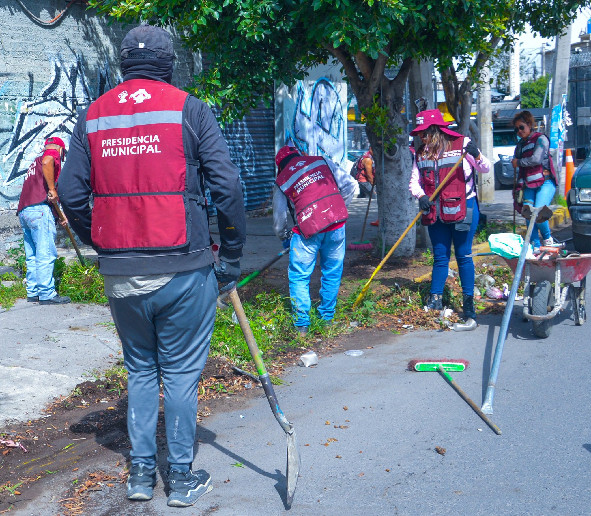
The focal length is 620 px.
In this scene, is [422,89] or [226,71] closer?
[226,71]

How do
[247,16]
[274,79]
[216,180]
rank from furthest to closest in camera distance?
[274,79] > [247,16] > [216,180]

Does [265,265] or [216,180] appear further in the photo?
[265,265]

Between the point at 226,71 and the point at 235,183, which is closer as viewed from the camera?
the point at 235,183

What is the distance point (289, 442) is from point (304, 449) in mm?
517

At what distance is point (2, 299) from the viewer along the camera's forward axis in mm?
6645

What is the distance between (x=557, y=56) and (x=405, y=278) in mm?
8647

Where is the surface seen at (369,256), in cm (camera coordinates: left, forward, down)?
(-104, 865, -2)

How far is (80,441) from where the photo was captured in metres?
3.71

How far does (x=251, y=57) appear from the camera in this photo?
233 inches

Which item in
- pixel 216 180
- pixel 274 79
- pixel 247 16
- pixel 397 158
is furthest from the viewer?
pixel 397 158

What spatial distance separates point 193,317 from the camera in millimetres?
2934

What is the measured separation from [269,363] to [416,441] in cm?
166

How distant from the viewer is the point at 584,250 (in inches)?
347

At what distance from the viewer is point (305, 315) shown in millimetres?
5633

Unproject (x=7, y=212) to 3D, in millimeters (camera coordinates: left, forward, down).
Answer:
(3898, 8375, -611)

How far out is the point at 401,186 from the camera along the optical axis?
8.04m

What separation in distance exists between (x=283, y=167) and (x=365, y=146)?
100 ft

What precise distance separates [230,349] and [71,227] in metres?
2.31

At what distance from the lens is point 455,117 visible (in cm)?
1031

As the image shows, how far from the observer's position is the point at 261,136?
12.6 metres

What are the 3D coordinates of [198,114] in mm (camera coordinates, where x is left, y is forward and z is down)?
(447, 2840, -660)

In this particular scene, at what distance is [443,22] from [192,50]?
9.63ft
